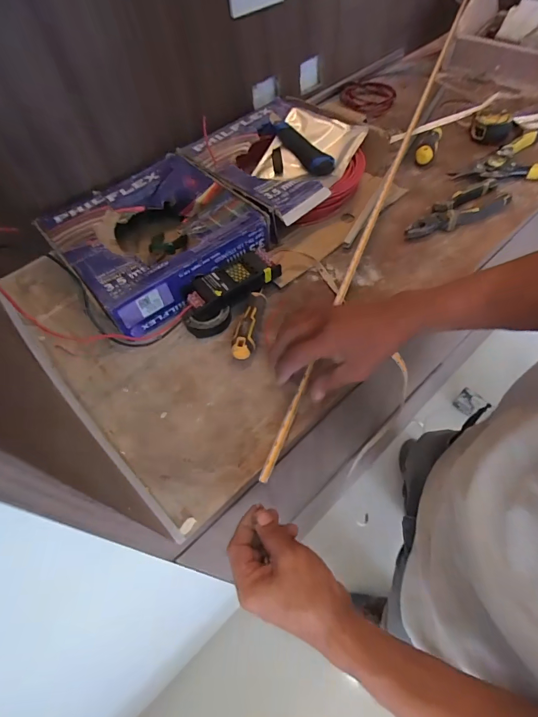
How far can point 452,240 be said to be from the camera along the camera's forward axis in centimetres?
60.0

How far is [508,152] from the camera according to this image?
67.9 centimetres

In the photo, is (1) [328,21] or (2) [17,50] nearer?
(2) [17,50]

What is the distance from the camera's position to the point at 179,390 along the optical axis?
0.487m

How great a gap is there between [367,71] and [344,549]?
1.364 m

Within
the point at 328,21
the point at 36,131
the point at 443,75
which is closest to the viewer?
the point at 36,131

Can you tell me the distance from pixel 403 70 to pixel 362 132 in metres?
0.450

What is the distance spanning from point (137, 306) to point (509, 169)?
0.666 meters

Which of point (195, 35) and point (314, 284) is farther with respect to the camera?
point (195, 35)

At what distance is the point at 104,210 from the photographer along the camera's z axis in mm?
597

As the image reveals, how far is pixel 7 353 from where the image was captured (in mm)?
626

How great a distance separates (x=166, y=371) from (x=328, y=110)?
57.8cm

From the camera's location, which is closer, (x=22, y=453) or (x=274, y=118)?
(x=22, y=453)

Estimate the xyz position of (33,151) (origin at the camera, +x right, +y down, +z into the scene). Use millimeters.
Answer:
(-355, -311, 569)

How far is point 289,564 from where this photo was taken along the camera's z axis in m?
0.332

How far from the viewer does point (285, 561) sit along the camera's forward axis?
13.16 inches

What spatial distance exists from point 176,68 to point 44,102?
283 millimetres

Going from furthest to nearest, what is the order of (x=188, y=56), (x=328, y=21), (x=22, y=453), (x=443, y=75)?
(x=443, y=75) > (x=328, y=21) > (x=188, y=56) > (x=22, y=453)

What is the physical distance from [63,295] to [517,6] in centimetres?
117.1

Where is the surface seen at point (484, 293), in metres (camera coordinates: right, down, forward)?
(0.219, -0.066, 0.385)

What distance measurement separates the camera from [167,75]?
0.709 m

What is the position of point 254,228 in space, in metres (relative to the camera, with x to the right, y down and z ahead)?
(-0.022, -0.188, 0.548)

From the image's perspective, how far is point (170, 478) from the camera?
0.423 m
